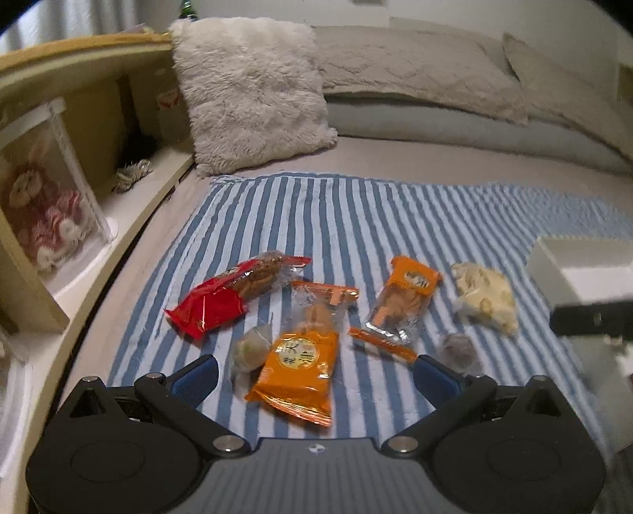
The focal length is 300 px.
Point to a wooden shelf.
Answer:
(79, 119)

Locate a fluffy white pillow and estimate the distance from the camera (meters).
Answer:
(253, 91), 0.473 meters

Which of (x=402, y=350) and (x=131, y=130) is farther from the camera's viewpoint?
(x=131, y=130)

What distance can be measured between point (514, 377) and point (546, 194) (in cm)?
50.0

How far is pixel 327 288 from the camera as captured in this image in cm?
27.3

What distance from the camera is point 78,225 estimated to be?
0.286 metres

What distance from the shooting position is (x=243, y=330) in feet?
0.825

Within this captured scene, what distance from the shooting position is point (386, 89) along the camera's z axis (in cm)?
64.9

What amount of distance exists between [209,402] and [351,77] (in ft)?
2.641

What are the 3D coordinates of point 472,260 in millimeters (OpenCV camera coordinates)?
(205, -37, 347)

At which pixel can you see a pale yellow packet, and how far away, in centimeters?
(487,301), 26.3 centimeters

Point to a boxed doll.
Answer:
[44,210]

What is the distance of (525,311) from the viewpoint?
0.282 meters

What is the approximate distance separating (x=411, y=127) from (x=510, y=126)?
36.6 centimetres

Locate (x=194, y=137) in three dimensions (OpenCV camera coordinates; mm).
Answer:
(-248, -306, 503)

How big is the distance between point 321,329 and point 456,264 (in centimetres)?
18.9

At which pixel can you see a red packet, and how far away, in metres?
(234, 297), 0.249 metres

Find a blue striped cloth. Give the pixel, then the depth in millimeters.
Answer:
[356,222], 395 millimeters

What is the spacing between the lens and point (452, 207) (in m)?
0.424

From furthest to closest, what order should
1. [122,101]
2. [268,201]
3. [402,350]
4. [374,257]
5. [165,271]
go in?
[122,101] → [268,201] → [374,257] → [165,271] → [402,350]

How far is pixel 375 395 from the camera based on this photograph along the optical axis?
0.703 feet

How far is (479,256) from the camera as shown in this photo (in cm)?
35.0

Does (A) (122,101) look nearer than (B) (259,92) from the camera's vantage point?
No
